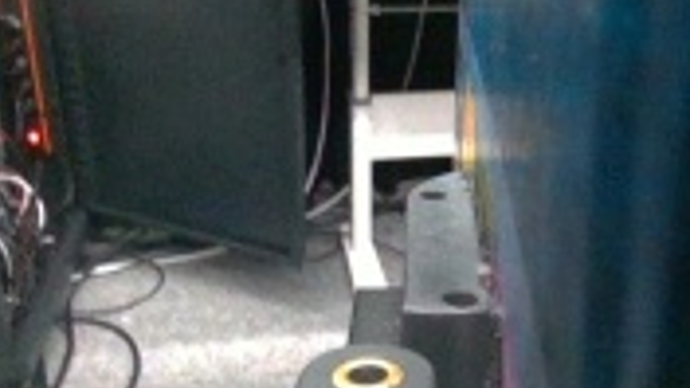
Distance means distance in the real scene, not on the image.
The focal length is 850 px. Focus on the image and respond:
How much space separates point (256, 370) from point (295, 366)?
72mm

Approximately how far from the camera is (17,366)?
4.983ft

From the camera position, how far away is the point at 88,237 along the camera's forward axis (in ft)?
6.800

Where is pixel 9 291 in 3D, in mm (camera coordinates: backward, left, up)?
(-1573, 588, -175)

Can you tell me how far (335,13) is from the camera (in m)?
1.829

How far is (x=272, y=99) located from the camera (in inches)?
63.08

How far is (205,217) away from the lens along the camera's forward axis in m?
1.832

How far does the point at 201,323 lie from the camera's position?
1748mm

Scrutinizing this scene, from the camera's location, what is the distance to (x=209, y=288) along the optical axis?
6.139ft

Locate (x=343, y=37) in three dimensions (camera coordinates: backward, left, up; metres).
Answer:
(-1.850, -0.002, 0.338)

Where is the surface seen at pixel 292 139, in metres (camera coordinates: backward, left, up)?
(-1.612, 0.093, 0.102)

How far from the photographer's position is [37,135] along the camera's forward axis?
1.878m

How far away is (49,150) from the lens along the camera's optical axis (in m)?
1.901
